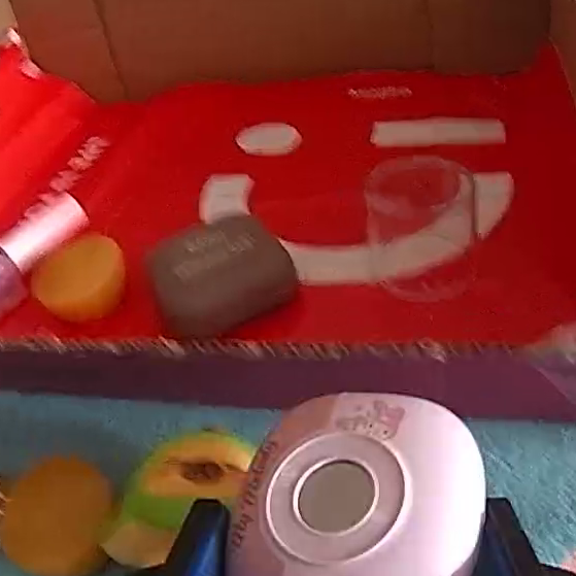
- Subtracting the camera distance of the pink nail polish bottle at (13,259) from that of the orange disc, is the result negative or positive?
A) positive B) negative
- B)
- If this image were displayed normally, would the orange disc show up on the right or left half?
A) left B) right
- A)
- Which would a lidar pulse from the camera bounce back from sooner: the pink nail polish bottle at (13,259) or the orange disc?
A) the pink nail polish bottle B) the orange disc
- B)
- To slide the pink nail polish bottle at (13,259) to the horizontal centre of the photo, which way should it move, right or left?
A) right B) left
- A)
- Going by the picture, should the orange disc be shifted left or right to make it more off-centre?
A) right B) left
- B)
